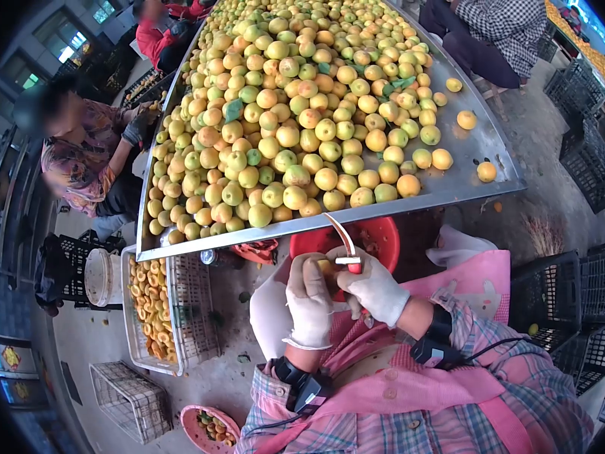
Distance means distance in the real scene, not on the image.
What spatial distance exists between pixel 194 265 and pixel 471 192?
3.205ft

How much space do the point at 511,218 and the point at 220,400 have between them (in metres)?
1.543

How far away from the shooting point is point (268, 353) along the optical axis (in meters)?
0.396

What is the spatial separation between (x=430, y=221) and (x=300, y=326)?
0.737 meters

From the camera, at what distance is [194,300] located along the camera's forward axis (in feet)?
2.699

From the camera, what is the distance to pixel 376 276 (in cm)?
28.7

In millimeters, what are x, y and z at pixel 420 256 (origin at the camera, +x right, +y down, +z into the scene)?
(453, 113, 807)

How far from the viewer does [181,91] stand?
762 mm

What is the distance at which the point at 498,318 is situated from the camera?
0.305m

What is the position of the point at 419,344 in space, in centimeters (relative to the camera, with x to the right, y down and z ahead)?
(14.6, 14.8, 23.9)

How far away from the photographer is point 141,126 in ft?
2.114

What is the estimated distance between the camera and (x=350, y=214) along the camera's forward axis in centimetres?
42.7

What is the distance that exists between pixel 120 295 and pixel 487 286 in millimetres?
1330

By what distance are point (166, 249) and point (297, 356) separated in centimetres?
42.6

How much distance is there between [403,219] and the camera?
83.2cm

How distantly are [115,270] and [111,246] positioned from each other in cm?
52.3

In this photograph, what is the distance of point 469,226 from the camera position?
0.750 m

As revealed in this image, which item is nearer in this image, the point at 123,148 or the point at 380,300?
the point at 380,300

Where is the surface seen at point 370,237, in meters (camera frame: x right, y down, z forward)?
(0.249, 0.039, 0.826)

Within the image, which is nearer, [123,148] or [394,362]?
[394,362]

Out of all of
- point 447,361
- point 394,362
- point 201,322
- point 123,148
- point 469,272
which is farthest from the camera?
point 201,322

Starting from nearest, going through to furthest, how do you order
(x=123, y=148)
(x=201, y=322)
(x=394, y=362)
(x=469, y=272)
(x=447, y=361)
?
1. (x=447, y=361)
2. (x=394, y=362)
3. (x=469, y=272)
4. (x=123, y=148)
5. (x=201, y=322)

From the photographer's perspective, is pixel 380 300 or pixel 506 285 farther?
pixel 506 285
